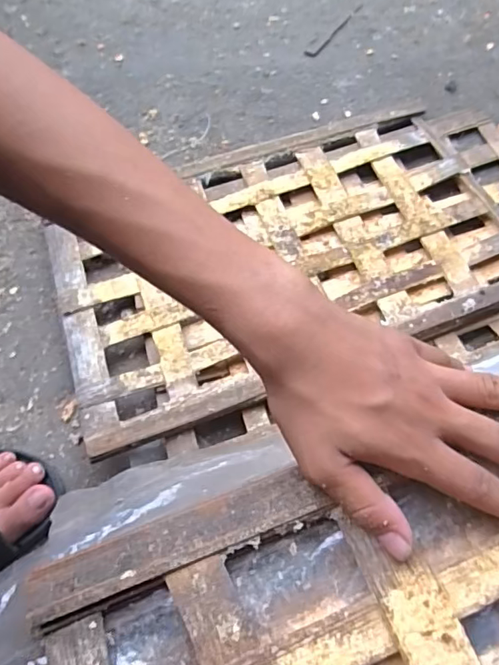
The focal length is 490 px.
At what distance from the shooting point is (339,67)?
72.6cm

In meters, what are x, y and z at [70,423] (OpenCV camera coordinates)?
(-0.183, 0.092, 0.545)

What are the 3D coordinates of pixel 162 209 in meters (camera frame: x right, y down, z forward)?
(-0.040, -0.057, 0.227)

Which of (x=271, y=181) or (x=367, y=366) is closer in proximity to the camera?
(x=367, y=366)

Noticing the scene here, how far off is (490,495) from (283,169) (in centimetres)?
50.7

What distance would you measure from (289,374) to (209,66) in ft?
2.188

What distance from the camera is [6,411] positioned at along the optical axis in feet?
1.834

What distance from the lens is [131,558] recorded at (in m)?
0.258

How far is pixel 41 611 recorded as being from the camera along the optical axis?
0.252 metres

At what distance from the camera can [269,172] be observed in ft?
2.115

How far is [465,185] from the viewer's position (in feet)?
2.042

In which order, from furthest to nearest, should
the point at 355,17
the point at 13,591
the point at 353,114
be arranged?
1. the point at 355,17
2. the point at 353,114
3. the point at 13,591

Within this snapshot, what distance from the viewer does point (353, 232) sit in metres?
0.592

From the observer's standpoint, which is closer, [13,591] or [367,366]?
[367,366]

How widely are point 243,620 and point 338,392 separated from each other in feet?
0.379

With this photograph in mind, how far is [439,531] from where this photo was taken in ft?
0.885

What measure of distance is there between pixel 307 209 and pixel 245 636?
480mm

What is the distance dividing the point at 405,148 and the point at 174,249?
1.782ft

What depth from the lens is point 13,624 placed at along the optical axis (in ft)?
0.893

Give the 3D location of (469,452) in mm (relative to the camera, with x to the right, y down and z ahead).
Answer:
(116, 62, 255)

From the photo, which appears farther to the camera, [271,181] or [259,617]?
[271,181]

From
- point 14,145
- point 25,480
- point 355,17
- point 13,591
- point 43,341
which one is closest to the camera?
point 14,145

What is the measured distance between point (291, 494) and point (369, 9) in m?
0.850
